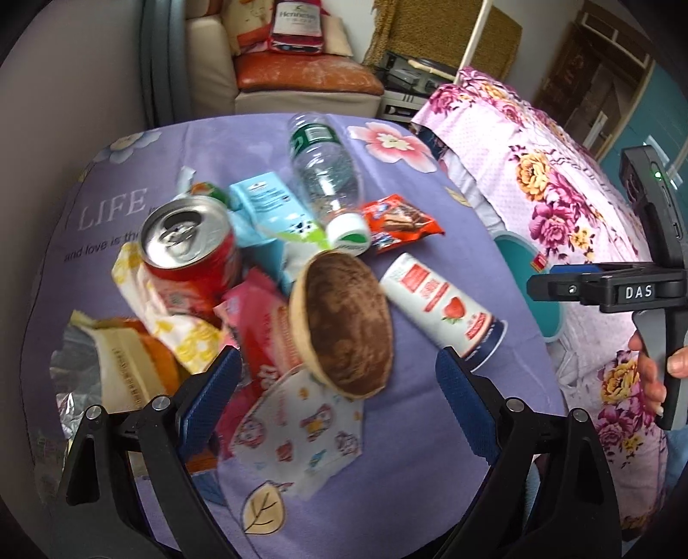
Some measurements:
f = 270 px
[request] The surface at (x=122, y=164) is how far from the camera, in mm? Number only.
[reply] 262
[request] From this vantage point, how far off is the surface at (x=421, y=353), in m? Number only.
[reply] 0.216
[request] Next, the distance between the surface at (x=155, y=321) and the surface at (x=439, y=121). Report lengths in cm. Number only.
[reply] 84.2
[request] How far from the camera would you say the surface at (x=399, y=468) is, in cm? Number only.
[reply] 16.1
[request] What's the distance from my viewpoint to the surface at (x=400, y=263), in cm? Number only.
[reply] 21.3
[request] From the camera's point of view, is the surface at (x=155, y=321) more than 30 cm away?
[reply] Nope
